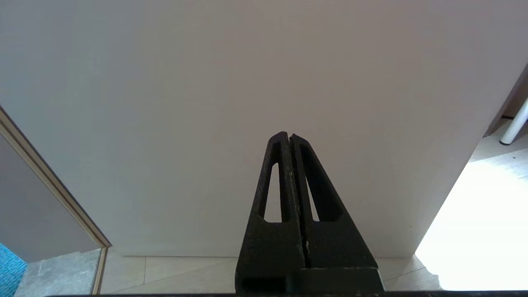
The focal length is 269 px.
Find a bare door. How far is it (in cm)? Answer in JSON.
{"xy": [247, 82], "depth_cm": 45.4}
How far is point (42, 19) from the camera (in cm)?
39.6
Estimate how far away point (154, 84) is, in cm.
46.4
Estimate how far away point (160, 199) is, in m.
0.687
